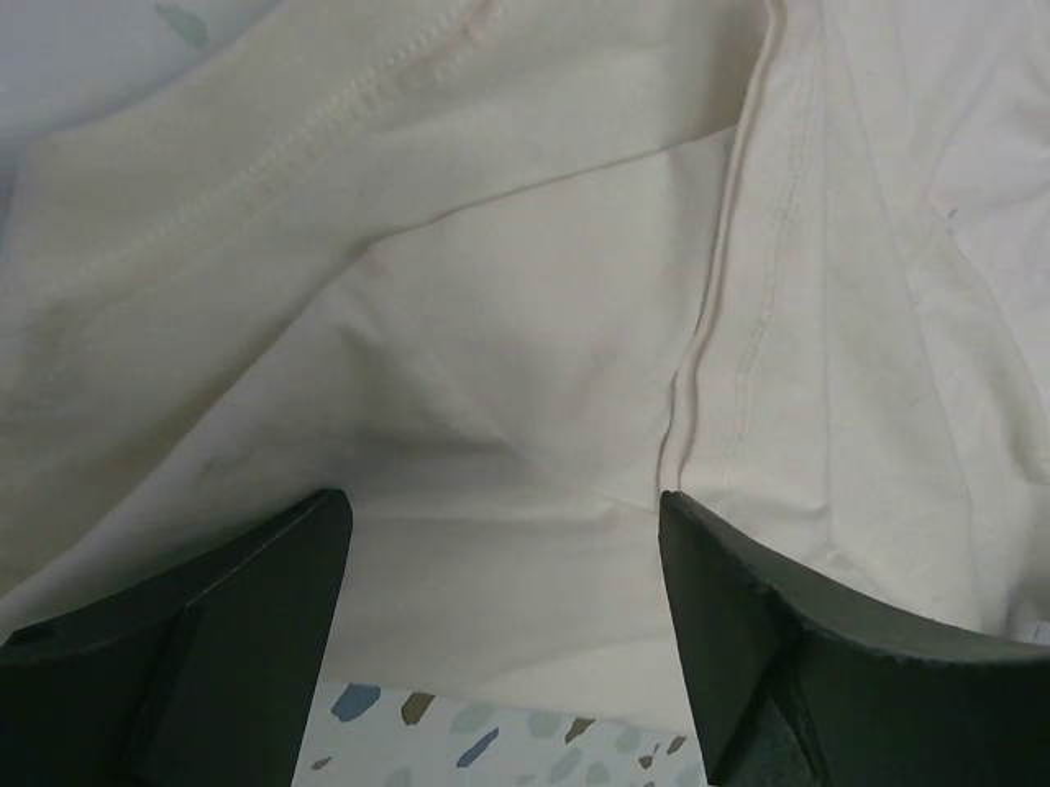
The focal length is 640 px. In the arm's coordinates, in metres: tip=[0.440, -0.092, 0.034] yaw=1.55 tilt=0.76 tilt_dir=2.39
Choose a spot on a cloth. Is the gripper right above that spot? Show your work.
Cloth: at (461, 263)
Going straight down, the gripper lands at: (456, 470)
Offset right in the picture ≈ 0.004 m
Offset up in the picture ≈ 0.053 m
Picture right, in the arm's axes = (cos(yaw), sin(yaw)) = (cos(1.55), sin(1.55)) = (0.021, 1.000)
Picture up, in the arm's axes = (-sin(yaw), cos(yaw)) = (-1.000, 0.021)
Move = offset right × picture right + offset up × picture up = 0.004 × (0.021, 1.000) + 0.053 × (-1.000, 0.021) = (-0.053, 0.005) m
Goal = tip + move = (0.440, -0.092) + (-0.053, 0.005) = (0.387, -0.087) m
Distance to move = √((-0.053)² + 0.005²) = 0.053 m
Lined up (within 0.02 m)? 0.053 ≥ 0.02, so no
